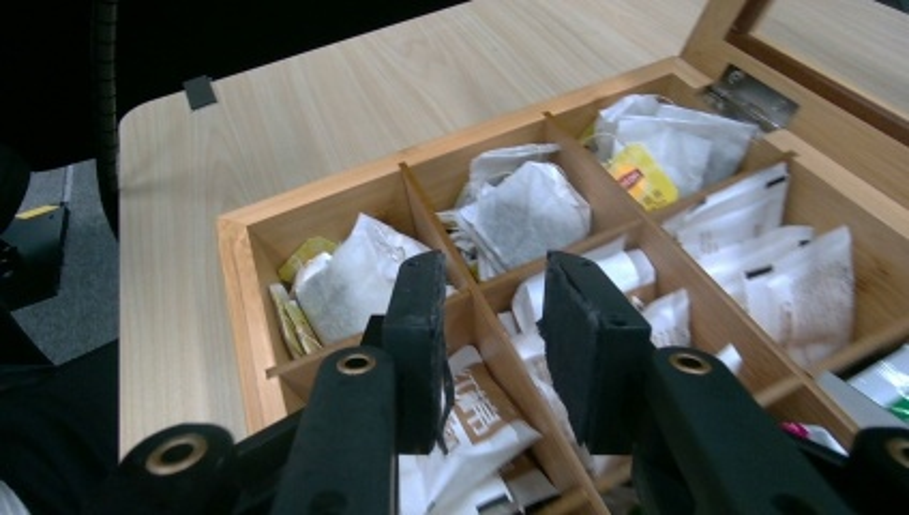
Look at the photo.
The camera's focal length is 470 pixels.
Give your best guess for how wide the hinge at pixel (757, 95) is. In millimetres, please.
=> around 18 mm
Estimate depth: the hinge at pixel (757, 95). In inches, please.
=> around 7.9 in
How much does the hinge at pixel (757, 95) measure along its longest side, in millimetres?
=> around 35 mm
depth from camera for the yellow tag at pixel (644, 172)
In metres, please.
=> around 0.198 m
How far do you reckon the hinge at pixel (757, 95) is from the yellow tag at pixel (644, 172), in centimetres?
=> around 6.1 cm
